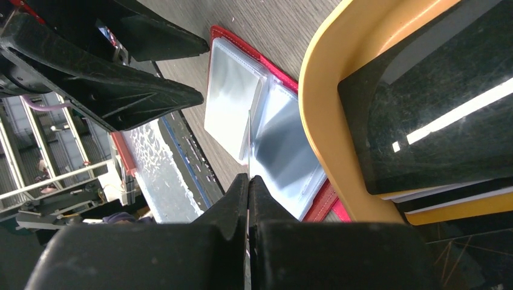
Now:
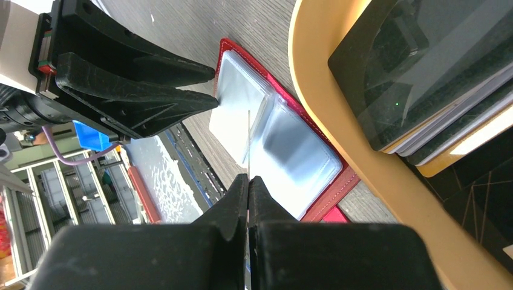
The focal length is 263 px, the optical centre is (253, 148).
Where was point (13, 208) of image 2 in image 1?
out of view
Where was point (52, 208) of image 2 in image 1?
[17, 135]
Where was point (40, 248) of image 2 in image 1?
[5, 173]
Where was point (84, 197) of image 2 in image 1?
[52, 127]
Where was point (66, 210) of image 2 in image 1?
[33, 139]
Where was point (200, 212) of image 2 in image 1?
[179, 173]
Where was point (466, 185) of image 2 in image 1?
[445, 238]
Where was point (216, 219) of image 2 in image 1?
on the gripper
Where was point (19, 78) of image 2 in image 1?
out of view
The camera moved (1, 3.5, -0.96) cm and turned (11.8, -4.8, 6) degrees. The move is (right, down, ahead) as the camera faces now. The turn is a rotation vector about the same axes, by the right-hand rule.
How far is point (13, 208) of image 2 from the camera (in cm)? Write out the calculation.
Match in image 1: out of view, so can't triangulate
Depth by eye ≈ 342.3 cm
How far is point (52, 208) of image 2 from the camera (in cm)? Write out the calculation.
Match in image 1: (17, 135)
Lens distortion: small
Corrected for the turn = (17, 135) rotated by (-11.8, 4.8, -6) degrees = (53, 211)
Shift in y = 211 - 208 = 3 px, too small to triangulate
Depth by eye ≈ 364.1 cm
